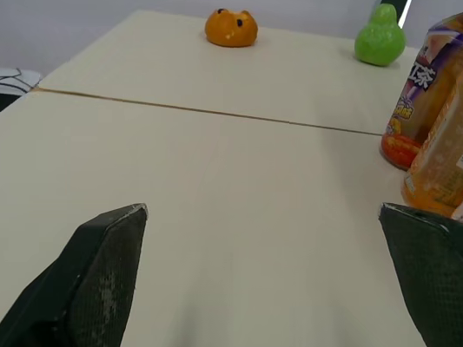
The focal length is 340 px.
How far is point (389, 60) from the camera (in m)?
0.534
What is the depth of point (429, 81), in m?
0.261
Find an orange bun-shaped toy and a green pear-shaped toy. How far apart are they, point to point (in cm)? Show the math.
Orange bun-shaped toy: at (228, 29), depth: about 51.4 cm
Green pear-shaped toy: at (381, 42), depth: about 52.0 cm
Gap in the image plane: about 23.5 cm
Depth gap = 52.0 - 51.4 = 0.6 cm
Straight-line distance = sqrt(gap in the image plane^2 + depth gap^2) = sqrt(23.5^2 + 0.6^2) = 23.5 cm
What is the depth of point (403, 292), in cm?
9.0
